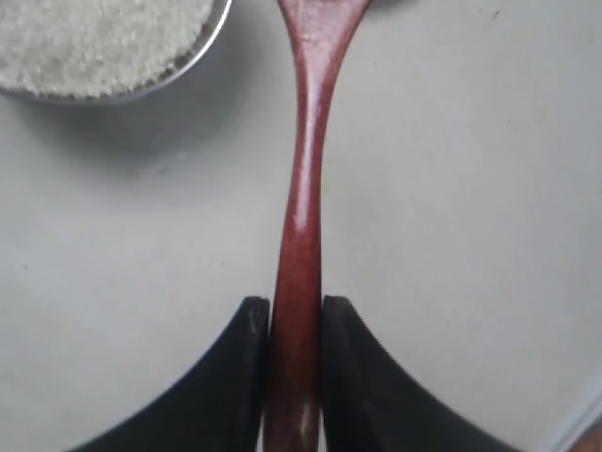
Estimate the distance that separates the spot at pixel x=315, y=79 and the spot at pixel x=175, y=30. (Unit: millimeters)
I'd say 116 mm.
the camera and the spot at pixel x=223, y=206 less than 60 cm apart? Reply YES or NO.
YES
